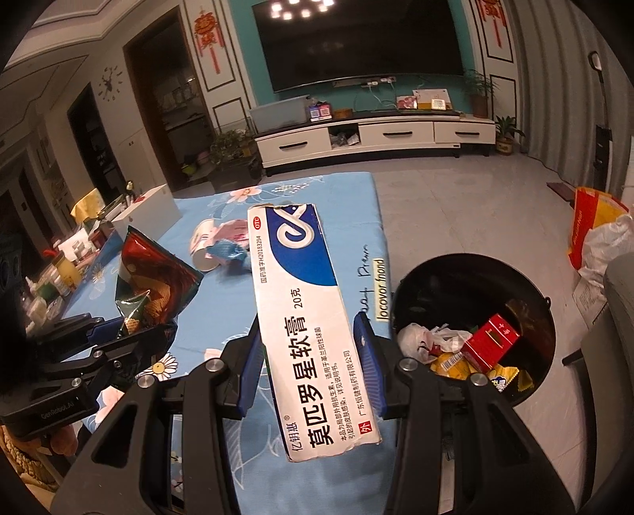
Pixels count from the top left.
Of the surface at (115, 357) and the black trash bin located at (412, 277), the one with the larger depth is the black trash bin located at (412, 277).
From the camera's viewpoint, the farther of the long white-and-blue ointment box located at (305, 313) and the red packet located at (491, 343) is the red packet.
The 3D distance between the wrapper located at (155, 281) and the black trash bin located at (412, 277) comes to 11.1 inches.
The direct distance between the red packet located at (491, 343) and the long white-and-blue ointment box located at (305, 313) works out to 11.9 inches.
